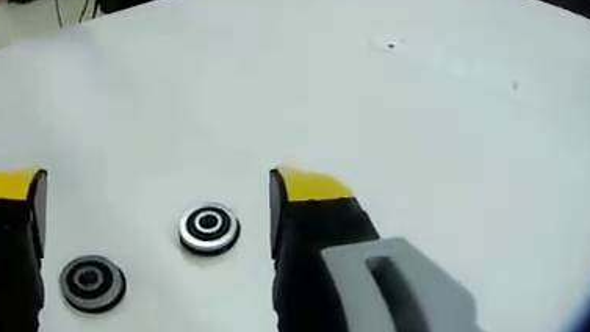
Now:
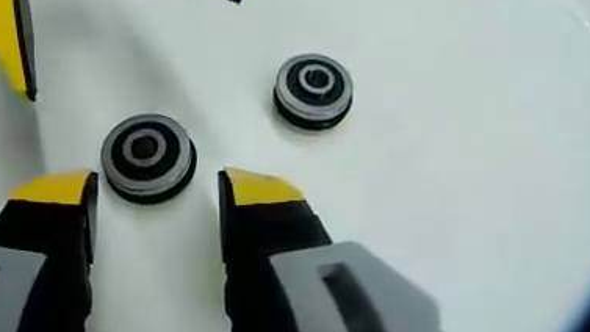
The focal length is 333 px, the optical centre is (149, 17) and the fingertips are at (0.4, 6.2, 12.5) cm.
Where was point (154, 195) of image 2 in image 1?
[96, 307]
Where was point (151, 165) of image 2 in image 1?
[93, 289]
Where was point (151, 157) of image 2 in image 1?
[93, 284]
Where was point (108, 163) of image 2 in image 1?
[64, 285]
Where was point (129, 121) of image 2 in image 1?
[76, 260]
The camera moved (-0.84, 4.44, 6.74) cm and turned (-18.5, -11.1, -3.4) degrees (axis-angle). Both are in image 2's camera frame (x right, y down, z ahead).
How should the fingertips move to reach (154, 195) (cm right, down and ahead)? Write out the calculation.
Match in image 1: (96, 307)
Lens distortion: too large to triangulate
Depth by eye ≈ 12.6 cm
Right of the camera ≈ 0.2 cm
Down from the camera ≈ 7.5 cm
From the fingertips = (right, down, depth) − fingertips = (0.2, 7.5, 12.6) − (0.4, 6.2, 12.5) = (-0.2, 1.3, 0.1) cm
Would the fingertips close on that exact spot? maybe
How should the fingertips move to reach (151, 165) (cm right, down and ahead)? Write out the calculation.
Match in image 1: (93, 289)
Lens distortion: too large to triangulate
Depth by eye ≈ 13.1 cm
Right of the camera ≈ 0.1 cm
Down from the camera ≈ 6.2 cm
From the fingertips = (right, down, depth) − fingertips = (0.1, 6.2, 13.1) − (0.4, 6.2, 12.5) = (-0.3, 0.0, 0.6) cm
Would the fingertips close on that exact spot? maybe
